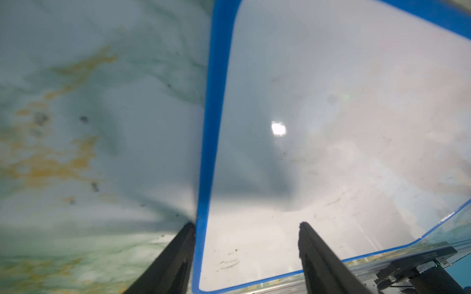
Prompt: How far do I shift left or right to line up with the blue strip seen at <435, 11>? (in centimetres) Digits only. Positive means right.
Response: +6.8

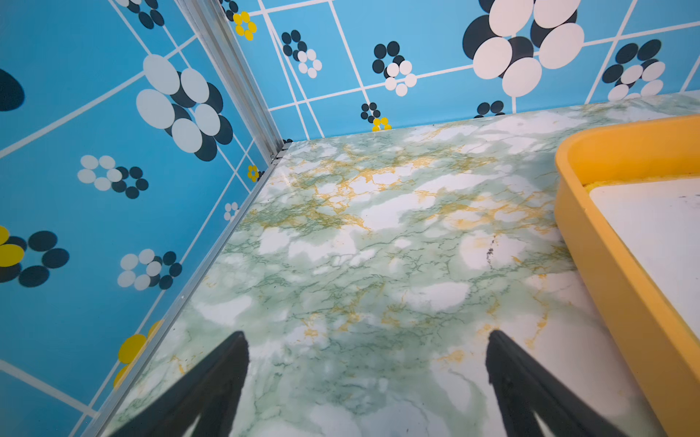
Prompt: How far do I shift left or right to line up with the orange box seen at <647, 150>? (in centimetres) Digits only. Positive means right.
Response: +25.2

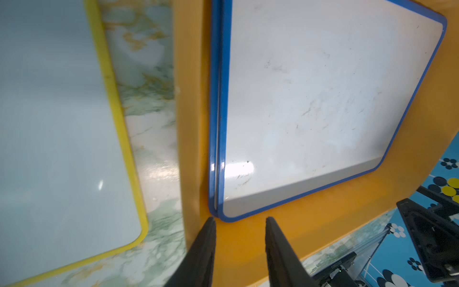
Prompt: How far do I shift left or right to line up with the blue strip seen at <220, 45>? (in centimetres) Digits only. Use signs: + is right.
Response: -1.1

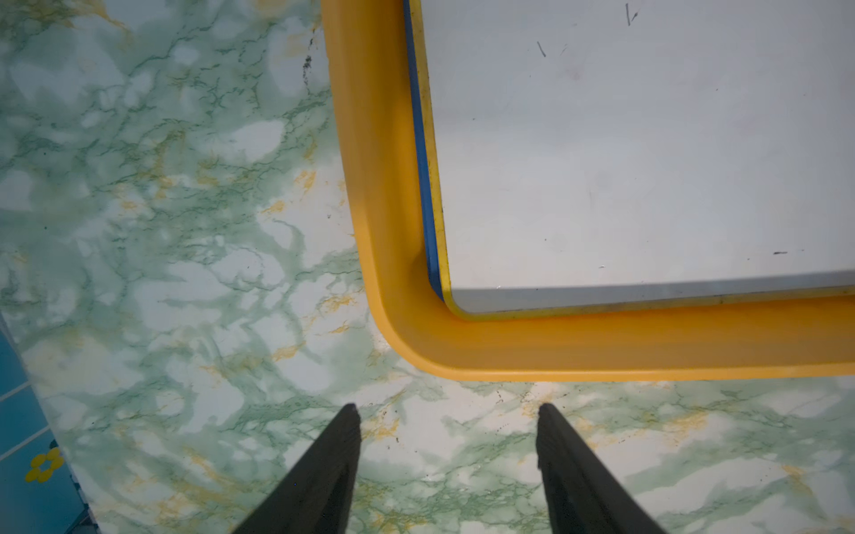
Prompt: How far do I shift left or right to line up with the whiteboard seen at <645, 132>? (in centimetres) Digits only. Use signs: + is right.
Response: +11.6

